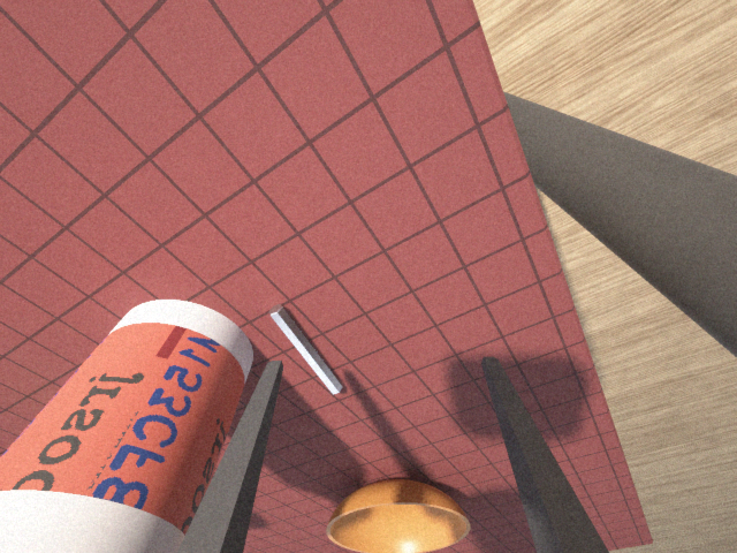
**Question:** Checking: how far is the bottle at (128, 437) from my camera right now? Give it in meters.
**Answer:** 0.101

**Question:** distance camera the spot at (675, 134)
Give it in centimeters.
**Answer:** 70.5

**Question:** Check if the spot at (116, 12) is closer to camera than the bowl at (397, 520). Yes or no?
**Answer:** yes

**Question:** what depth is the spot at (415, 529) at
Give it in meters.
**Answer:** 0.281

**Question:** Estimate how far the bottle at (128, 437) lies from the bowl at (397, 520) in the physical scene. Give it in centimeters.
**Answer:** 26.3

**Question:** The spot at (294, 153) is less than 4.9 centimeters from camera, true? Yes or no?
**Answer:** no

